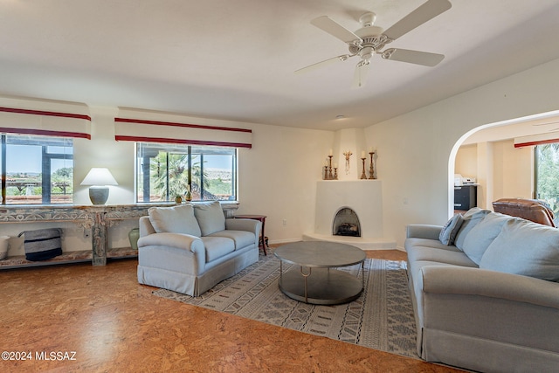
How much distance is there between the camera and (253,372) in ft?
5.32

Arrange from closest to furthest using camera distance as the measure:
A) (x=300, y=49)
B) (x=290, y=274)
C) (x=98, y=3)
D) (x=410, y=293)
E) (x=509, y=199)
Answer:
(x=98, y=3)
(x=300, y=49)
(x=410, y=293)
(x=290, y=274)
(x=509, y=199)

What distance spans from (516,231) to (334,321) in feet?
5.11

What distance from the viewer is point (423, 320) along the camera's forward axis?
170 centimetres

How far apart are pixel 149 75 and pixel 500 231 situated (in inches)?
151

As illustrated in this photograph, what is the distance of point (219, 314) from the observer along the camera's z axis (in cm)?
234

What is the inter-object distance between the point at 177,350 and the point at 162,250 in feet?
4.24

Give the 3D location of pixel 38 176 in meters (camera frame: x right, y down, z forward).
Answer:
(-3.67, -0.15, 3.90)

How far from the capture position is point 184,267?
2.75 metres

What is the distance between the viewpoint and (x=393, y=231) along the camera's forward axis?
4.79 meters

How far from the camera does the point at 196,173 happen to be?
4848 mm

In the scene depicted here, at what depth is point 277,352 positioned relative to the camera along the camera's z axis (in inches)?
71.6

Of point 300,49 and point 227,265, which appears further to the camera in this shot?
point 227,265

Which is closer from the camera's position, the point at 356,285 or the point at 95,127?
the point at 356,285

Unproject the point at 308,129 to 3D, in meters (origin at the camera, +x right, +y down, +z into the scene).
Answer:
(0.64, -1.23, 5.55)

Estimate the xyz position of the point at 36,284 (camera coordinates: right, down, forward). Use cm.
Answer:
(-293, 118, 308)

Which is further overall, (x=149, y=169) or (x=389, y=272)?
(x=149, y=169)

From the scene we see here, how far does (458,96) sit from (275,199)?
3455 mm

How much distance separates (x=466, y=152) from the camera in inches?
247

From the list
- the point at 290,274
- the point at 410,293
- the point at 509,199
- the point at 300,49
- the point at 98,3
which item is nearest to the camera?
the point at 98,3

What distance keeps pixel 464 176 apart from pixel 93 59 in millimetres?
7431

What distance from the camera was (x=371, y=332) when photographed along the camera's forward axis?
205 cm

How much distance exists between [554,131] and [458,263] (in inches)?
178
